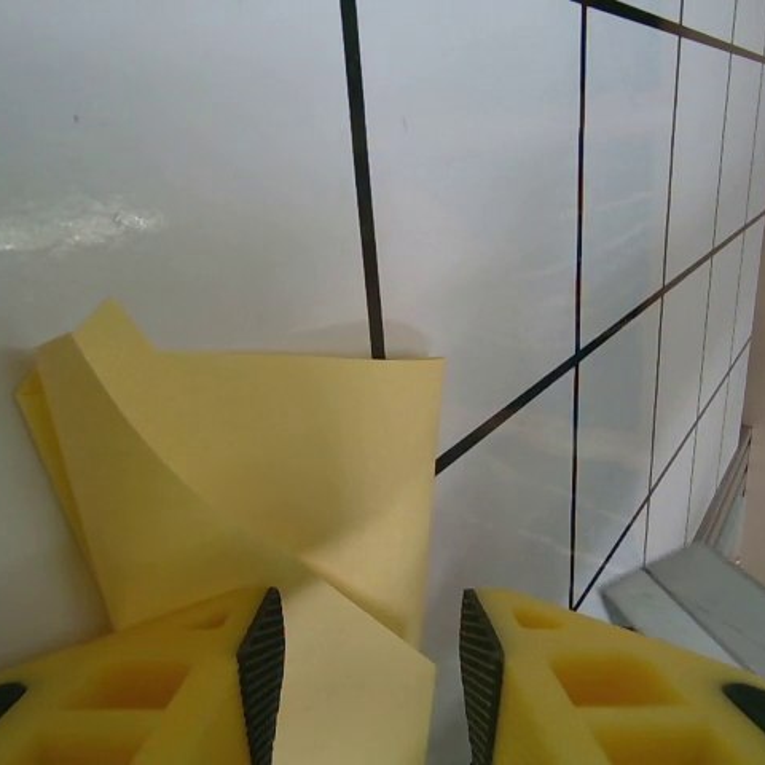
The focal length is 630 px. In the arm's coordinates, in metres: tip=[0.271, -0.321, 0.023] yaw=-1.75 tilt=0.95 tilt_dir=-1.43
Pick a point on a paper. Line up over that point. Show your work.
Paper: pixel (211, 474)
Going straight down, the gripper lands at: (292, 582)
Gap right in the picture ≈ -0.014 m
Gap up in the picture ≈ 0.023 m
Picture right, in the arm's axes = (cos(yaw), sin(yaw)) = (cos(-1.75), sin(-1.75)) = (-0.178, -0.984)
Picture up, in the arm's axes = (-sin(yaw), cos(yaw)) = (0.984, -0.178)
Move = gap right * picture right + gap up * picture up = -0.014 * (-0.178, -0.984) + 0.023 * (0.984, -0.178) = (0.025, 0.010) m
Goal = tip + move = (0.271, -0.321) + (0.025, 0.010) = (0.296, -0.311) m
Length of the move = sqrt(0.025^2 + 0.010^2) = 0.027 m
Already lined up (within 0.02 m)? 0.027 >= 0.02, so no
